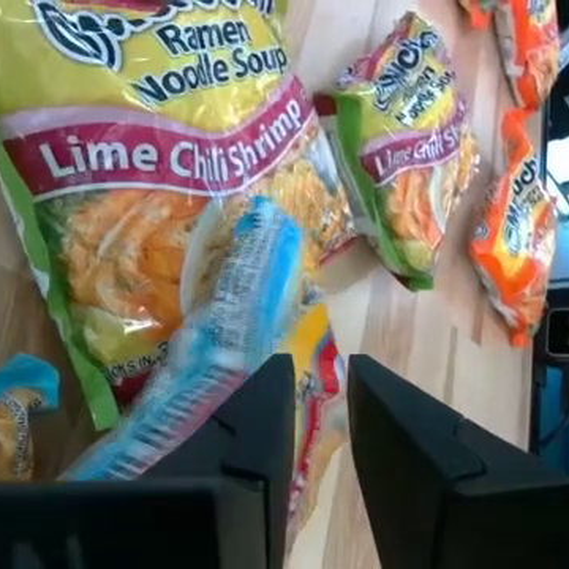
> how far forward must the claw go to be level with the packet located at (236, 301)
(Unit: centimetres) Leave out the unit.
2.6
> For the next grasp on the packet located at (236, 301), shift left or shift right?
left
